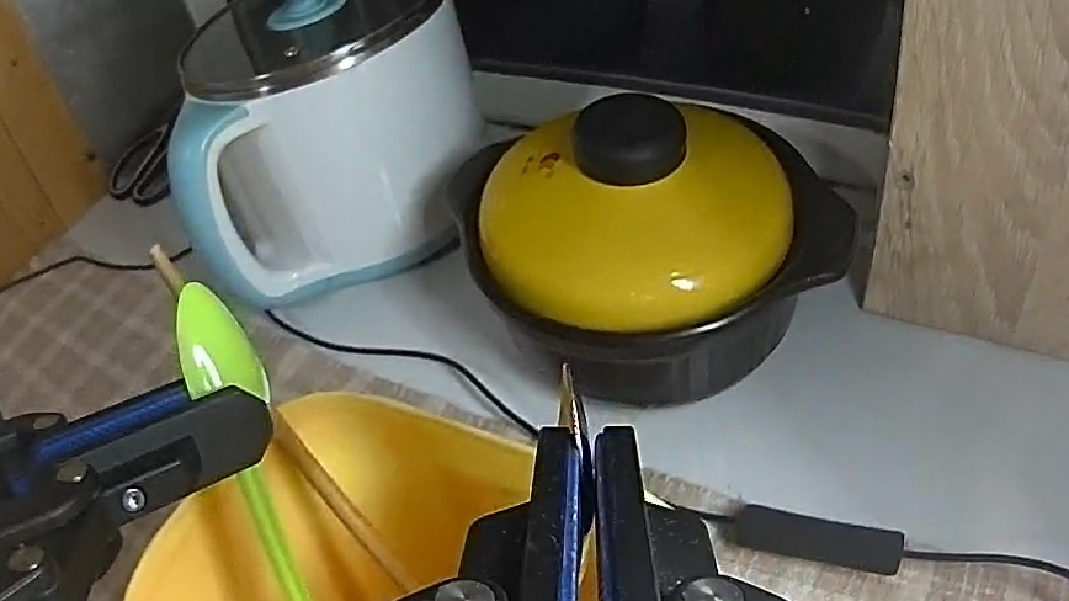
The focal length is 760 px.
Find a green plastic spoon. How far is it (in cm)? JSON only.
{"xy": [212, 344], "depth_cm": 15.9}
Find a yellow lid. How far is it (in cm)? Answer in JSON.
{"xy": [636, 216], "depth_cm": 31.1}
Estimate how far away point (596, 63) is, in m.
0.524
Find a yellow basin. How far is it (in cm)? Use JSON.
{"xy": [424, 477], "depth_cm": 20.9}
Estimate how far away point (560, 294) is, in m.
0.309
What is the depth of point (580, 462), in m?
0.113
